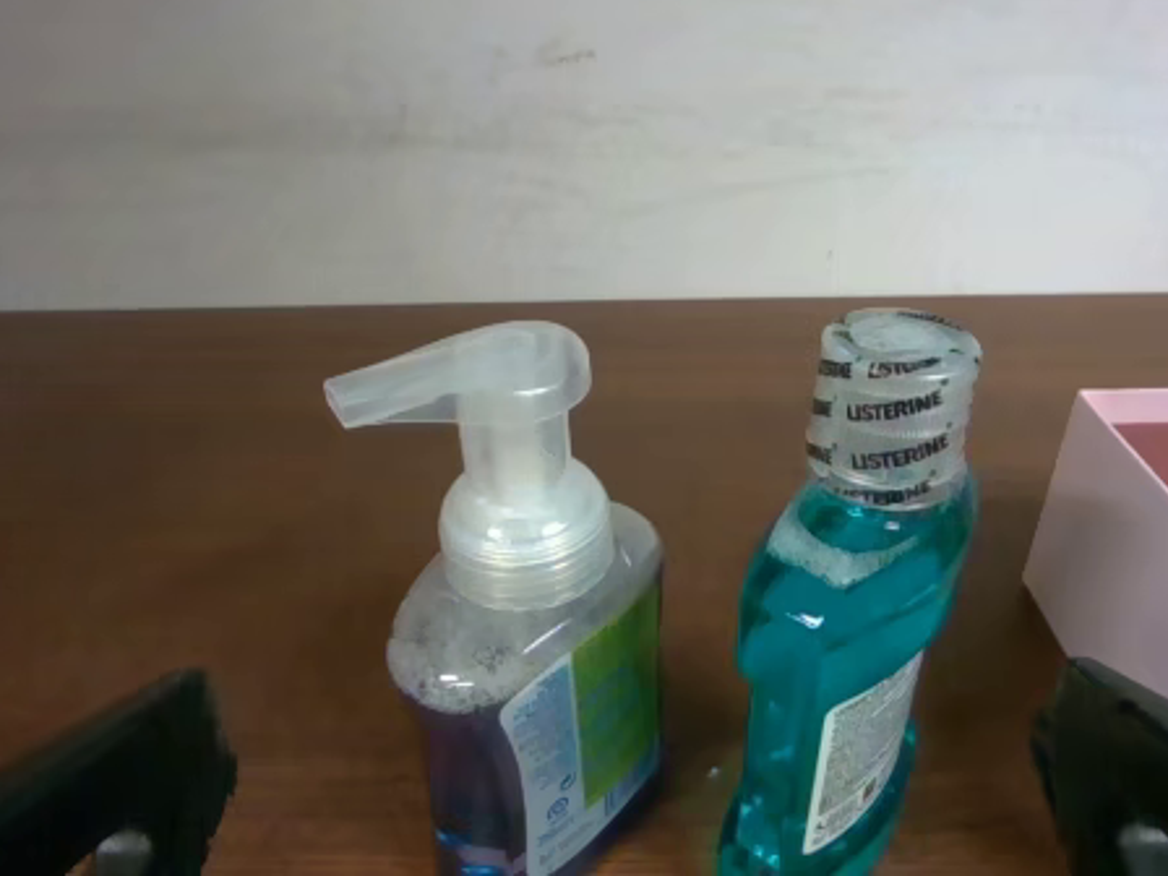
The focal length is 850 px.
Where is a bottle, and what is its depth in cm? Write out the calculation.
Position in the image: (525, 629)
Opposite edges: (391, 632), (658, 571)
Apparent size = √((658 − 391)² + (632 − 571)²) = 274 px
True size ≈ 6.8 cm
Depth = focal length × true size / apparent size = 850 × 6.8 / 274 = 21.1 cm
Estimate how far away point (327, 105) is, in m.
0.550
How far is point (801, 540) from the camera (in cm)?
17.6
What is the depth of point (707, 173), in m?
0.577
